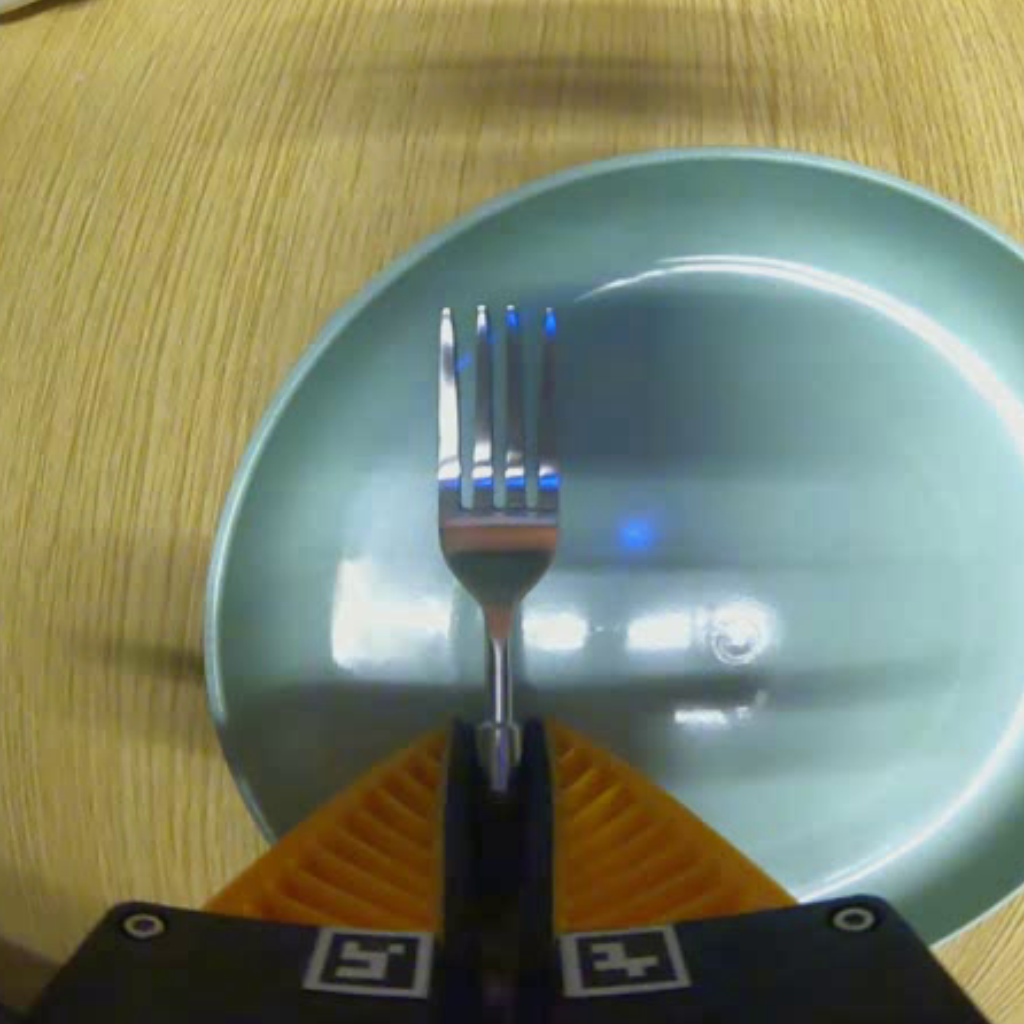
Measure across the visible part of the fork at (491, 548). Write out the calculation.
Actual size ≈ 2.2 cm
Edges: (441, 548), (554, 548)
Size in the image = 554 − 441 = 113 px
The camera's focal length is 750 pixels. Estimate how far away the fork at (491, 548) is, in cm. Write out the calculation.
Distance from the camera = focal length × actual size / size in the image = 750 × 2.2 / 113 = 14.6 cm
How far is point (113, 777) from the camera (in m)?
0.167
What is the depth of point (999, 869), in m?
0.122
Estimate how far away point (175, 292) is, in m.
0.188
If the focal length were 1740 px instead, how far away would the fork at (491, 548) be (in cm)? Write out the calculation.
Distance from the camera = focal length × actual size / size in the image = 1740 × 2.2 / 113 = 33.9 cm
